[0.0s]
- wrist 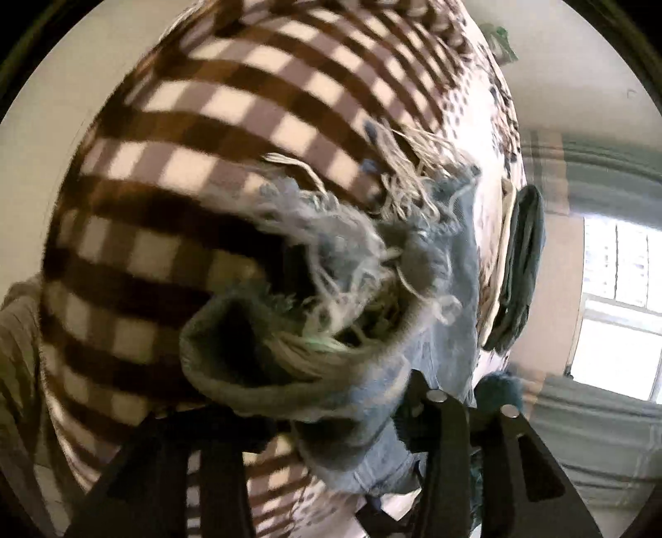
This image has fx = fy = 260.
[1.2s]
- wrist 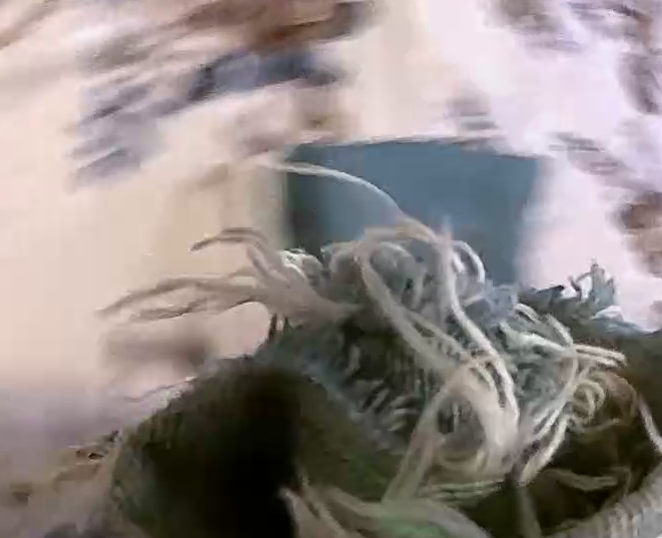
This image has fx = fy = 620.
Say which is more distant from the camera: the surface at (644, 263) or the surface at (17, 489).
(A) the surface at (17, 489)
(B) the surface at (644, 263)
(B)
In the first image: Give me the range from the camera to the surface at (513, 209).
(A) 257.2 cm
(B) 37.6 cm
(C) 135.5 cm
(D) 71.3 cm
(B)
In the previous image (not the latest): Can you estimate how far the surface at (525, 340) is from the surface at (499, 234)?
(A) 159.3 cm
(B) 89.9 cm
(A)
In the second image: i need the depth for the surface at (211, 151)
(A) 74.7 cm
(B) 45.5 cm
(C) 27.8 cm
(B)
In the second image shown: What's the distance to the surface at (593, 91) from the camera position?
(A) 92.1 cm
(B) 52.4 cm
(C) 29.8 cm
(A)
